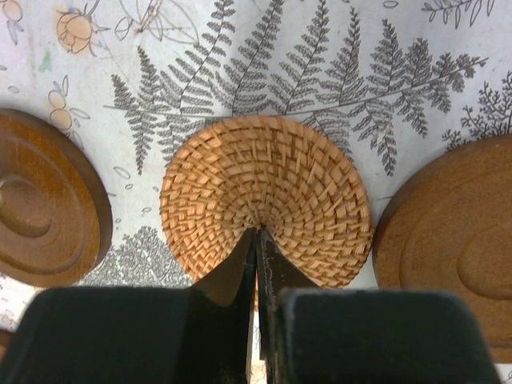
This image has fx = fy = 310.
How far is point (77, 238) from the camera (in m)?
0.178
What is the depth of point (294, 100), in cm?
13.4
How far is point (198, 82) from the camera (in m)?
0.140
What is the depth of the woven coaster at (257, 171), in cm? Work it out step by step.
True span ≈ 10.1 cm
Edge pixels: (161, 194), (369, 206)
Apparent span = sqrt((369 - 161)^2 + (206 - 194)^2) = 208 px
Depth = focal length * true span / apparent span = 310 * 10.1 / 208 = 15.1 cm
